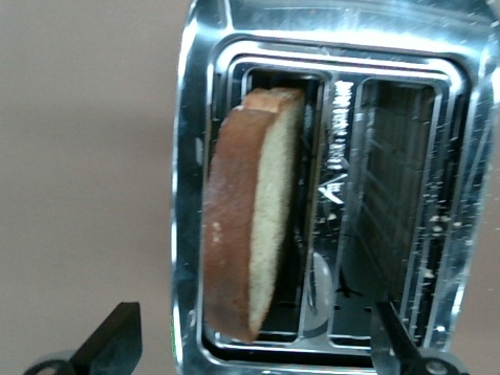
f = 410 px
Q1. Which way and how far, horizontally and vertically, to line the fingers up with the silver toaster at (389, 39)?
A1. Right 57 mm and up 113 mm

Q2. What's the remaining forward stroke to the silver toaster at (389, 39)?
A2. About 21 mm

